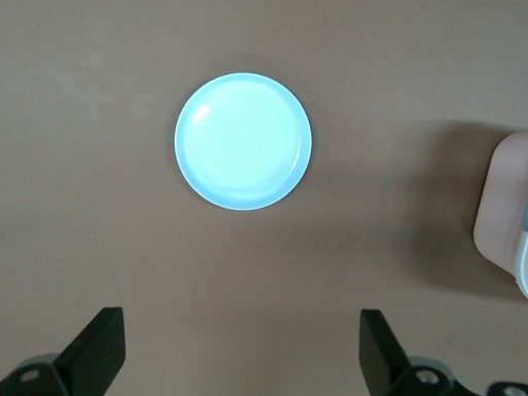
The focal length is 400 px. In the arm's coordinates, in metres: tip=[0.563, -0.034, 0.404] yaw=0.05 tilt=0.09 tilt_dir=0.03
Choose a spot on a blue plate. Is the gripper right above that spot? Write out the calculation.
Blue plate: pixel (244, 134)
Going straight down, the gripper lands at: (235, 199)
Offset right in the image ≈ 0.015 m
Offset up in the image ≈ 0.089 m
Image right, in the arm's axes = (cos(yaw), sin(yaw)) = (cos(0.05), sin(0.05)) = (0.999, 0.050)
Image up, in the arm's axes = (-sin(yaw), cos(yaw)) = (-0.050, 0.999)
Move = offset right × image right + offset up × image up = 0.015 × (0.999, 0.050) + 0.089 × (-0.050, 0.999) = (0.011, 0.090) m
New position = tip + move = (0.563, -0.034) + (0.011, 0.090) = (0.574, 0.056) m
Length of the move = √(0.011² + 0.090²) = 0.091 m
Lined up (within 0.02 m)? 0.091 ≥ 0.02, so no
